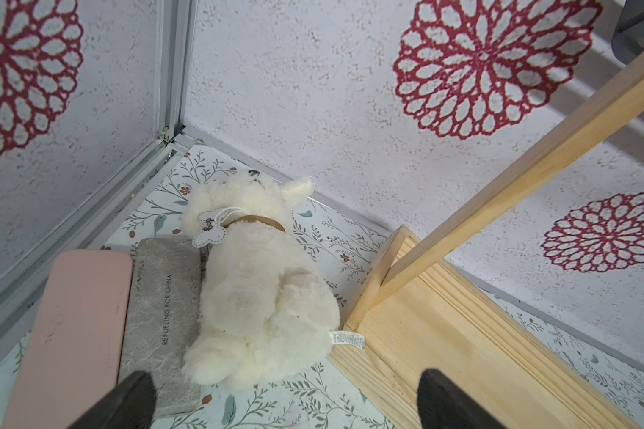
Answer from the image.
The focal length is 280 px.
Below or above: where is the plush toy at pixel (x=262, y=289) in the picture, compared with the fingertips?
above
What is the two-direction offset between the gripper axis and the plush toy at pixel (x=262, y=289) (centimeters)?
left by 2.5 centimeters, then down by 5.9 centimeters
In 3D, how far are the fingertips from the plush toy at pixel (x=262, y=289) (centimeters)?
13.6 centimeters
